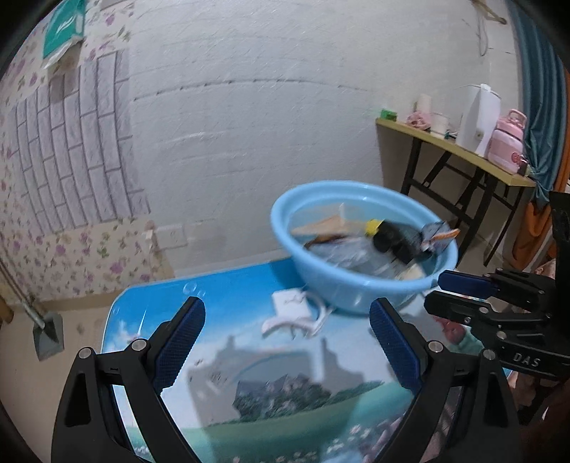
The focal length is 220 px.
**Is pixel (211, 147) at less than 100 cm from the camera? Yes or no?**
Yes.

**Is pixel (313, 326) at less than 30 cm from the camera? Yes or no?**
Yes.

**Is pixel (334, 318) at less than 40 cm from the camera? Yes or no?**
Yes.

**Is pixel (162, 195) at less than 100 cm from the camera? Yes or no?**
Yes.

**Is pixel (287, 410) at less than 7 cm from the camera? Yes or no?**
No.

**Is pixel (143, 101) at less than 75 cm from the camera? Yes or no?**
Yes.

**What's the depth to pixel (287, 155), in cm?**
73.2 cm.

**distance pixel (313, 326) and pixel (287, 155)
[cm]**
63.8 cm.

